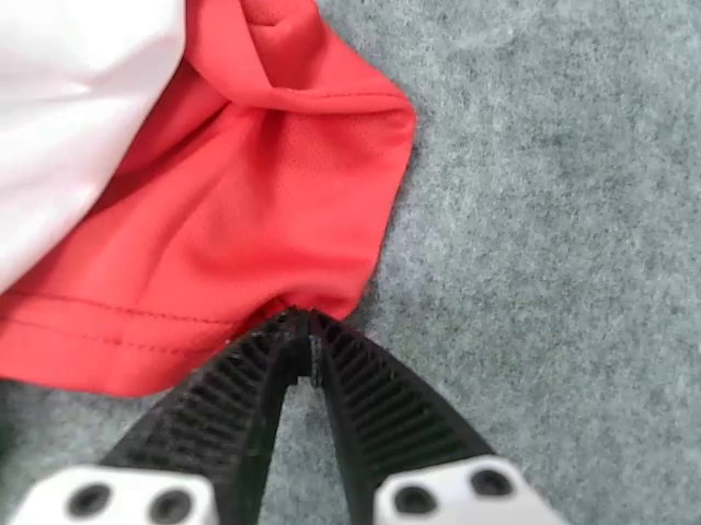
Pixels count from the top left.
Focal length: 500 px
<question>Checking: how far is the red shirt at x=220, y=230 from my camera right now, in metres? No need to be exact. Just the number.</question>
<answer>0.13</answer>
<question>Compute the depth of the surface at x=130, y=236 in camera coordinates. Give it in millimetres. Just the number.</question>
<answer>122</answer>
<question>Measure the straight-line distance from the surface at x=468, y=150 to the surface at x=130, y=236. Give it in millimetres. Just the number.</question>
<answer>97</answer>
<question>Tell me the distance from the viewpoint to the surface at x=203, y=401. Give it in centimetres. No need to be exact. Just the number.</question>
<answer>9</answer>
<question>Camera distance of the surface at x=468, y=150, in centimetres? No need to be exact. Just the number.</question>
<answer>15</answer>
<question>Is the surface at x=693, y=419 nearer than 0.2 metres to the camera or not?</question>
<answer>yep</answer>
